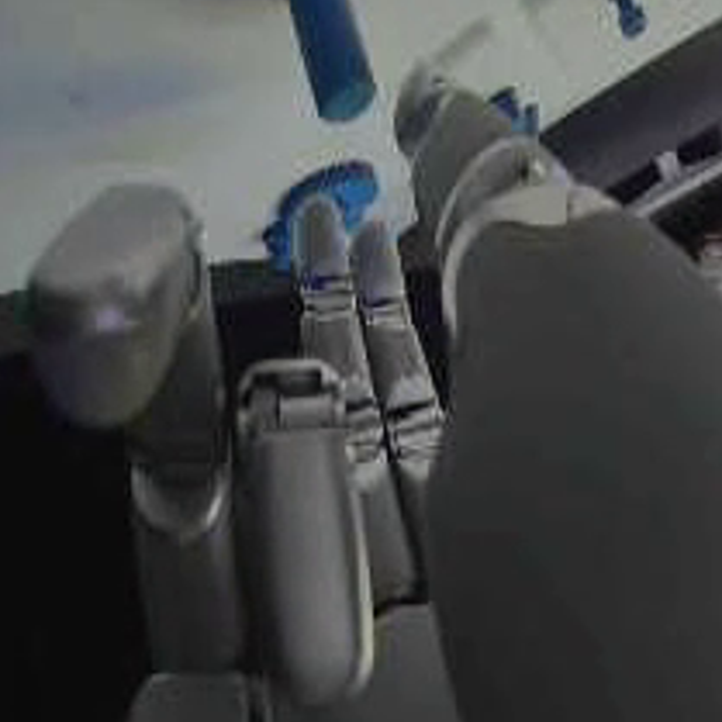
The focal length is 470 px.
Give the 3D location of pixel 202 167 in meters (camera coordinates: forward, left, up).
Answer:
(0.192, 0.071, 0.064)

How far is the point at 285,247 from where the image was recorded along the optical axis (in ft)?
0.940

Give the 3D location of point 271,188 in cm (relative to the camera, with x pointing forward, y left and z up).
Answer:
(24.2, 5.0, 7.1)

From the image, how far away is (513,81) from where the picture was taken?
0.220 meters

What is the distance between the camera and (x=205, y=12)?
0.120 metres

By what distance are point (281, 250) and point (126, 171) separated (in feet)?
0.416

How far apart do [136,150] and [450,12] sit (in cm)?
12.7

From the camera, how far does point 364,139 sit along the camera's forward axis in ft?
0.769

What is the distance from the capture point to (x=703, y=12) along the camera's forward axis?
0.203m

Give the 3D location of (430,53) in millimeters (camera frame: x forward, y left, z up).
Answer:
(181, -25, 105)

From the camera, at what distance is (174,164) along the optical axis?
0.593 feet

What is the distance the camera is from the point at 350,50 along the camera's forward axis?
0.105m

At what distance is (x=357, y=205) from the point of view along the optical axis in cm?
27.3

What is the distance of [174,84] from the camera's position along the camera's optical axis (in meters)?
0.140
